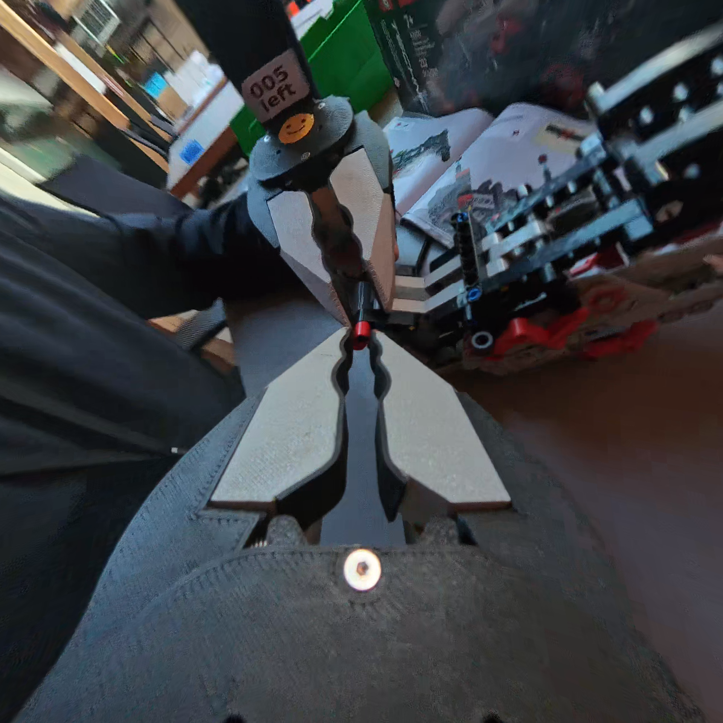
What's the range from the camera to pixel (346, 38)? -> 414 millimeters
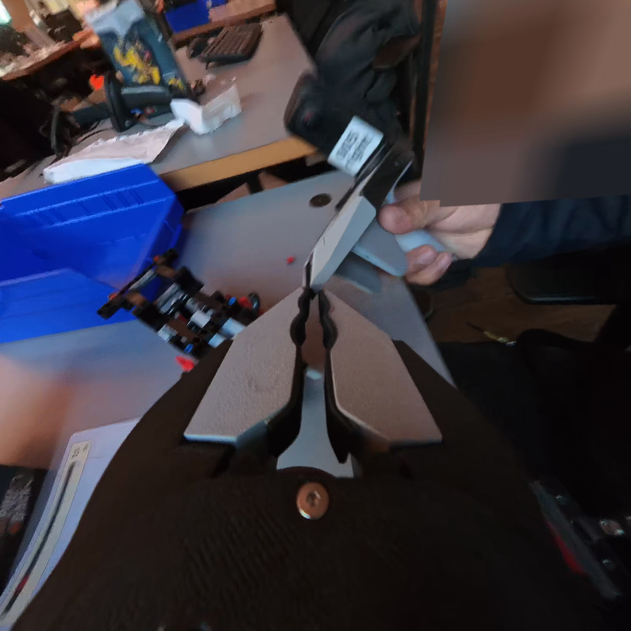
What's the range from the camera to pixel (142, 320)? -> 210 millimeters
